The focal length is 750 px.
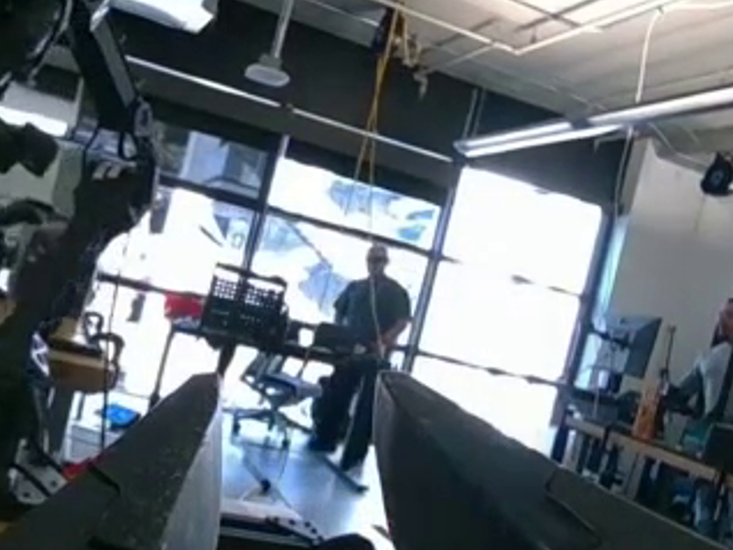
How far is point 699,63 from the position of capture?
4526mm

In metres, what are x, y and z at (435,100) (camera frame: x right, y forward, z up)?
(0.450, 5.321, 1.195)

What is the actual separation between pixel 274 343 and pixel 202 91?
5.600 ft

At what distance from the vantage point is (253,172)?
4.971 m

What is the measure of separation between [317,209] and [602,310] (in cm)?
204.8

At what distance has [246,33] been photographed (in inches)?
192.60

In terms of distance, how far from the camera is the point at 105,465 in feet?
0.232

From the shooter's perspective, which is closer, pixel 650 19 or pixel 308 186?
pixel 650 19

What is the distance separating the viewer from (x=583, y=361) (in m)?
5.430

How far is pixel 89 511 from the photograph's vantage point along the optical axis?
0.063 meters

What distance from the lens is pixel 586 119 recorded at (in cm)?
480.8

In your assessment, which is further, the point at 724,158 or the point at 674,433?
the point at 724,158

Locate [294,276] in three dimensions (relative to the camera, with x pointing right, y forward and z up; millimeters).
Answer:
(-500, 5092, -9)

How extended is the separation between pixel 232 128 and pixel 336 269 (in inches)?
46.41

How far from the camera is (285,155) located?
5.021 meters

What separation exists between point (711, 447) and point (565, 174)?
242.6cm

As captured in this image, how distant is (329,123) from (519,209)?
1471 mm

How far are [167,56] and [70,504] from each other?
5049 millimetres

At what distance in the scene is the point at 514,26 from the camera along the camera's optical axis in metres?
4.503

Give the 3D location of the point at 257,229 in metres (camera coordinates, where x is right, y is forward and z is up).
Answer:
(-0.740, 5.008, 0.302)

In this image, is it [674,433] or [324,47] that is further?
[324,47]
